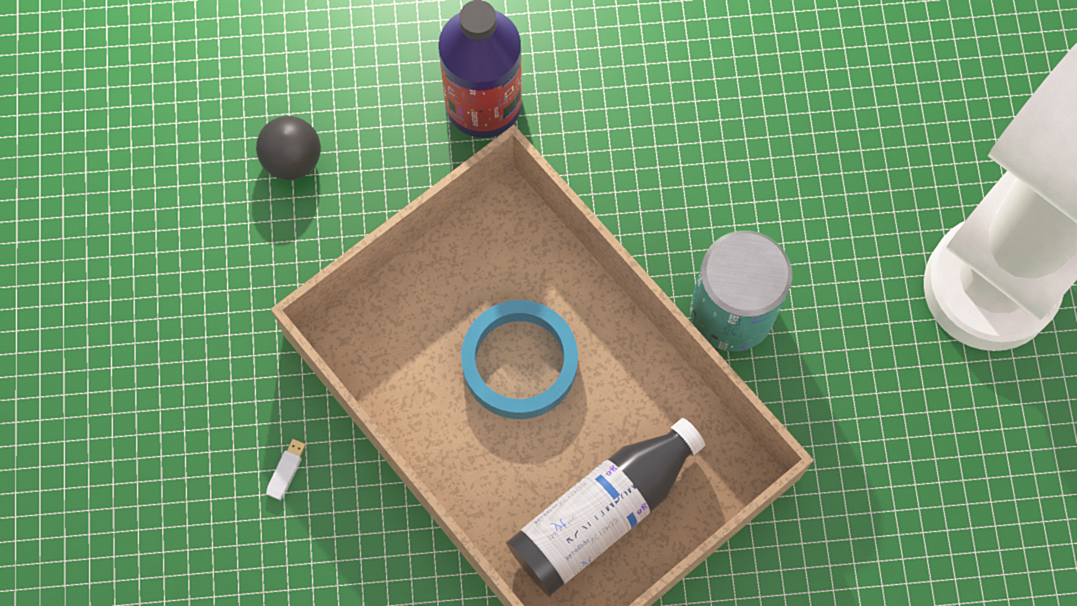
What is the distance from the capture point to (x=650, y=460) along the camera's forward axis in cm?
136.3

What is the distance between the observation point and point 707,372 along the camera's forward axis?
1.41m

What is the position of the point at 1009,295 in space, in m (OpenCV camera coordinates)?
(0.380, -0.006, 1.351)

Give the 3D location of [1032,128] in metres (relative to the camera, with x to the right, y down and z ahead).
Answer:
(0.269, -0.095, 0.911)

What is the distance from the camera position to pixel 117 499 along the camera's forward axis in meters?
1.41

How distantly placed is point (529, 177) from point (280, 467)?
333mm

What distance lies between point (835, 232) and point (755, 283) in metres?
0.16

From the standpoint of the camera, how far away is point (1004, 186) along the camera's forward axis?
132.1 centimetres

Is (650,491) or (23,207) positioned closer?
(650,491)

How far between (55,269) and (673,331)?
1.785 ft

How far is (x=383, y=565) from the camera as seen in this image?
4.570 feet

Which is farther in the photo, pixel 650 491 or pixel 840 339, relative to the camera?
pixel 840 339

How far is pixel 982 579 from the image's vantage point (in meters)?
1.39

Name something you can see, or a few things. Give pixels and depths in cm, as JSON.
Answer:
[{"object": "bottle", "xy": [602, 507], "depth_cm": 134.8}]

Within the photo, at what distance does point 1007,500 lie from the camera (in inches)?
55.55

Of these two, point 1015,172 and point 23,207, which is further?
point 23,207

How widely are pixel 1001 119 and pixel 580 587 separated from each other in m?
0.57

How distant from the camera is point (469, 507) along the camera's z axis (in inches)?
55.31
